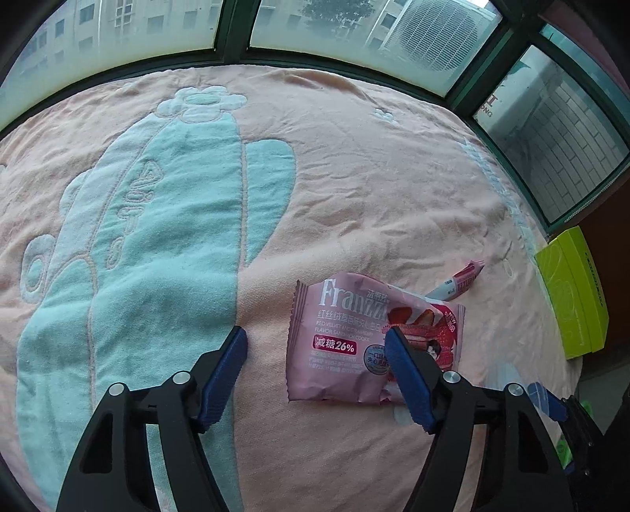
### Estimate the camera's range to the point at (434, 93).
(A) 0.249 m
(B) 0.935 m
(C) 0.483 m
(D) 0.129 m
C

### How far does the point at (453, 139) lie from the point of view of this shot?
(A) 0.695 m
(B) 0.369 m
B

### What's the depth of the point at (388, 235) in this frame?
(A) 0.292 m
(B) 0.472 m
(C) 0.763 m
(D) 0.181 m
D

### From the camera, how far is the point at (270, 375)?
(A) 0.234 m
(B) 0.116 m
B

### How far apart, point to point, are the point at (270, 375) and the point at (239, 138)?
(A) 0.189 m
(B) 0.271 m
A

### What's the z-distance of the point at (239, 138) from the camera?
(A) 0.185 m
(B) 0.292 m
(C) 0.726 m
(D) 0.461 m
A

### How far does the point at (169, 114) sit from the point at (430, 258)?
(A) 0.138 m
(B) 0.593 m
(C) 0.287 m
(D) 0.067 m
C

